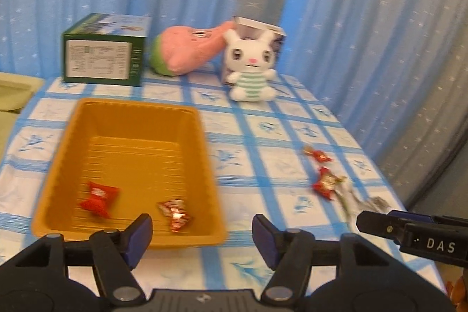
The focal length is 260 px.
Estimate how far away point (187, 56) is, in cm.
62.2
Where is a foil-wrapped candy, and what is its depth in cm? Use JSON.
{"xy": [175, 211], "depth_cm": 34.5}
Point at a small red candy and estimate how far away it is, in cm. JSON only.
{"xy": [317, 154], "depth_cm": 52.9}
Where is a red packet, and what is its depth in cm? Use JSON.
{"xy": [325, 184], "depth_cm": 44.1}
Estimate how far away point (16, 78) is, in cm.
88.4
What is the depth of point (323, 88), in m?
0.92
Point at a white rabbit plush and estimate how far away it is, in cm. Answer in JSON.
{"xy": [250, 69], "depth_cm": 60.4}
